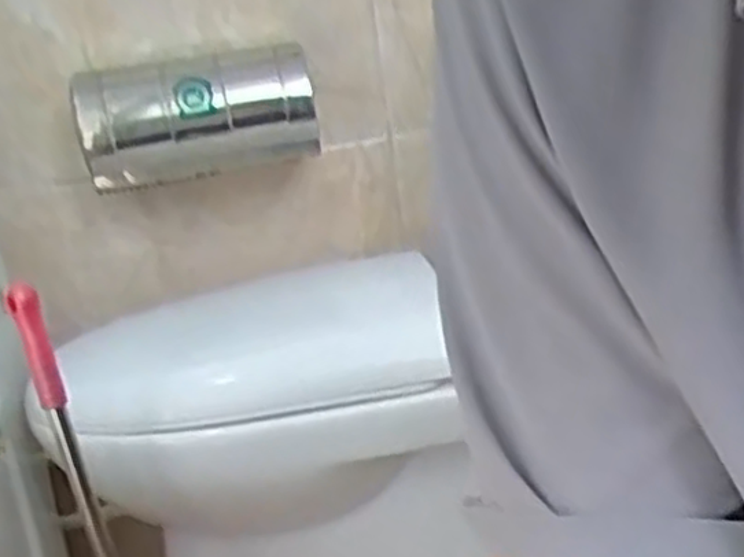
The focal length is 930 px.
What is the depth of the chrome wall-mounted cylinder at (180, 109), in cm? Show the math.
Endpoints: (76, 132), (313, 99)
Actual size ≈ 24.9 cm
Apparent size = √((313 − 76)² + (132 − 99)²) = 239 px
Distance = focal length × actual size / apparent size = 930 × 24.9 / 239 = 96.9 cm
